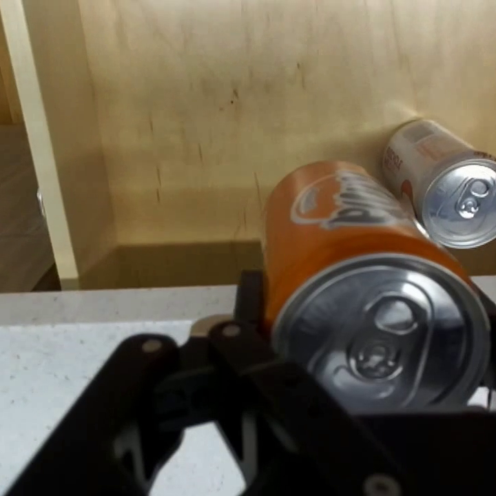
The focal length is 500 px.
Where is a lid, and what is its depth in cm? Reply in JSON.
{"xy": [468, 209], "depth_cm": 28.7}
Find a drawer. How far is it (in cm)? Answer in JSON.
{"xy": [189, 97], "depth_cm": 36.7}
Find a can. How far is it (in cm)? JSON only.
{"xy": [455, 181], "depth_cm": 28.2}
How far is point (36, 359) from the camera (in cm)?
27.2
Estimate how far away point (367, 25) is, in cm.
34.6
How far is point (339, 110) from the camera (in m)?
0.37
